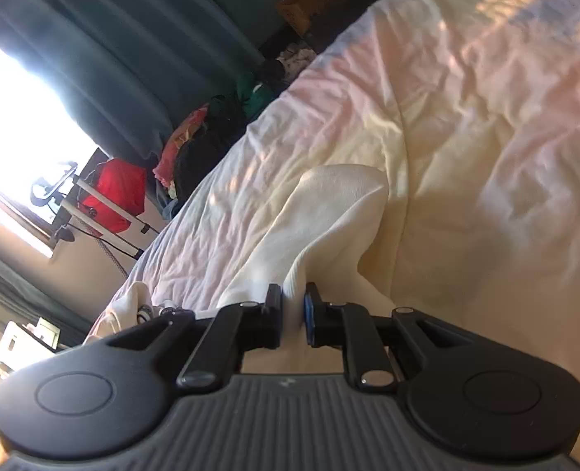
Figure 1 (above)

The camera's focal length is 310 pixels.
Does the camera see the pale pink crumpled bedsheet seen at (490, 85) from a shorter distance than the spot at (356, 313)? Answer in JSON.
{"estimate": false}
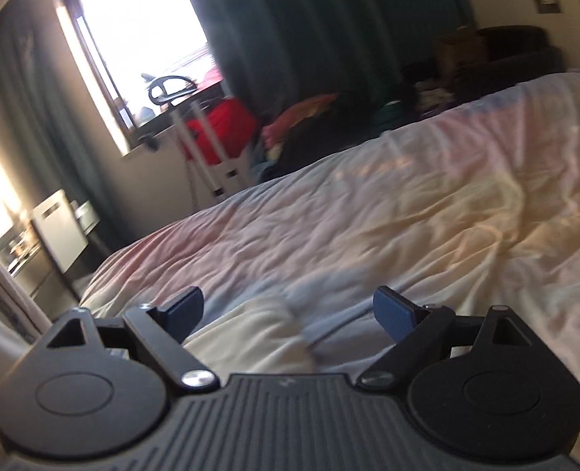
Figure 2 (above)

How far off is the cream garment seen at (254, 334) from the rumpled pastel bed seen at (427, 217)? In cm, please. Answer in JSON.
{"estimate_cm": 29.9}
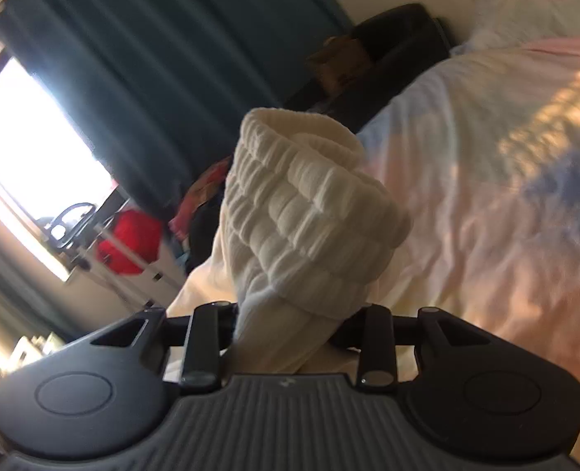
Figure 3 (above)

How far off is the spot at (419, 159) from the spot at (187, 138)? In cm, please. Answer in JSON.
{"estimate_cm": 130.1}
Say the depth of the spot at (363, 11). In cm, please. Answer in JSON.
{"estimate_cm": 128.7}
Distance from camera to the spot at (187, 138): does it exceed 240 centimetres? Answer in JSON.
{"estimate": false}
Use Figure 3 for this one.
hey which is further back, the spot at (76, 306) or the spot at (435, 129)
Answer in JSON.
{"estimate": "spot at (76, 306)"}
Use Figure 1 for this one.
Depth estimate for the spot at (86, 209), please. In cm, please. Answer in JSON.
{"estimate_cm": 109.1}
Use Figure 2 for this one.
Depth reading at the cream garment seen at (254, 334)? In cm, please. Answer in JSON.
{"estimate_cm": 30.7}
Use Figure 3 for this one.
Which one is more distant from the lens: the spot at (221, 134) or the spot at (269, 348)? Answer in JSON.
{"estimate": "spot at (221, 134)"}
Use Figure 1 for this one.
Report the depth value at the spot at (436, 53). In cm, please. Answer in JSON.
{"estimate_cm": 35.3}
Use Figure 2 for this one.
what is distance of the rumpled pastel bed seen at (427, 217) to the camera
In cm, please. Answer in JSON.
{"estimate_cm": 42.6}
